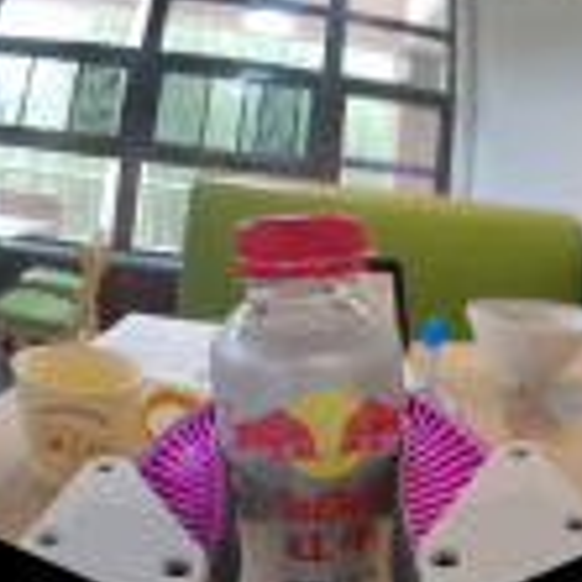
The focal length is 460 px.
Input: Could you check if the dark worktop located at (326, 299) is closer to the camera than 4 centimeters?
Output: no dark worktop in view
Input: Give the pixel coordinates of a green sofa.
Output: (406, 243)
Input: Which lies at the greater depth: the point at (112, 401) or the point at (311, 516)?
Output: the point at (112, 401)
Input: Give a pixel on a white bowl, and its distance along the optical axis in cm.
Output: (532, 343), 51.4 centimeters
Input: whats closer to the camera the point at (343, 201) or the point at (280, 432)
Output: the point at (280, 432)
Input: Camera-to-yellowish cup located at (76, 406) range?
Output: 26.3 centimeters
